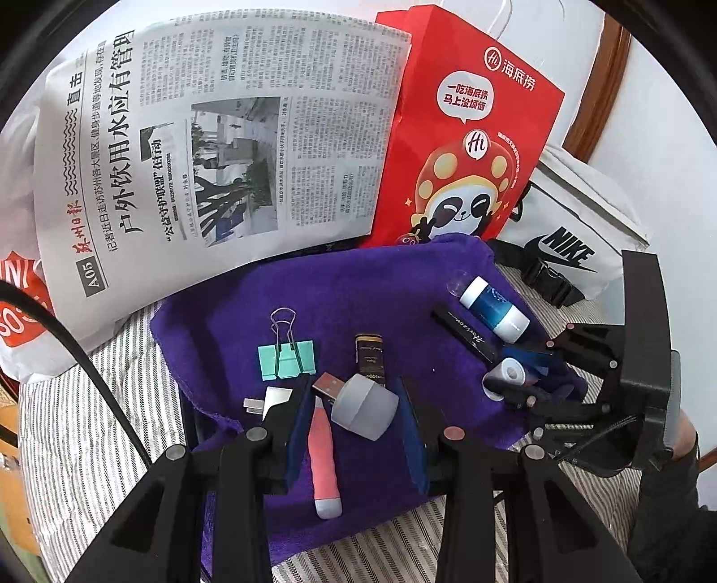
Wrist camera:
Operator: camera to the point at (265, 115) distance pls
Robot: 14.2 cm
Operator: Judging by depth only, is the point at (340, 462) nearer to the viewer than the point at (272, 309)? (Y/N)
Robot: Y
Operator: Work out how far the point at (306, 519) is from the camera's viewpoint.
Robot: 13.7 cm
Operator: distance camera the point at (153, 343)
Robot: 19.6 cm
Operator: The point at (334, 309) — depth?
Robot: 24.5 cm
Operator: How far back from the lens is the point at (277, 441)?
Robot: 7.6 cm
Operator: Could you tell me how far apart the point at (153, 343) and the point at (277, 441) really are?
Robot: 19.5 cm
